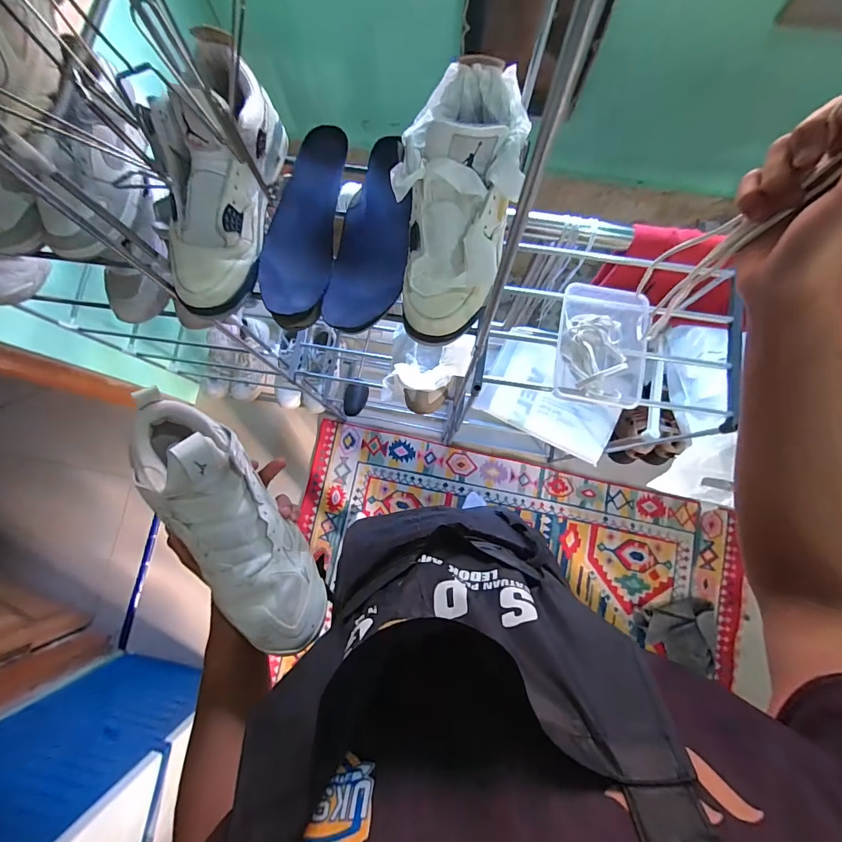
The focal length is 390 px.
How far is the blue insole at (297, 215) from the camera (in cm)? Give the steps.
Edges: (316, 127), (287, 331)
Physical size across the view: about 26.1 cm
Size in pixels = sqrt((316 - 287)^2 + (331 - 127)^2) = 206 px
Depth = focal length * physical size / size in pixels = 390 * 26.1 / 206 = 49.4 cm
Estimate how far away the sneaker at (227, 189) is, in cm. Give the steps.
Edges: (198, 27), (236, 309)
Physical size across the view: about 32.8 cm
Size in pixels = sqrt((236 - 198)^2 + (309 - 27)^2) = 285 px
Depth = focal length * physical size / size in pixels = 390 * 32.8 / 285 = 44.9 cm
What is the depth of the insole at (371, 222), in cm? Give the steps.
Edges: (399, 137), (347, 334)
Physical size across the view: about 25.6 cm
Size in pixels = sqrt((399 - 347)^2 + (334 - 137)^2) = 204 px
Depth = focal length * physical size / size in pixels = 390 * 25.6 / 204 = 48.9 cm
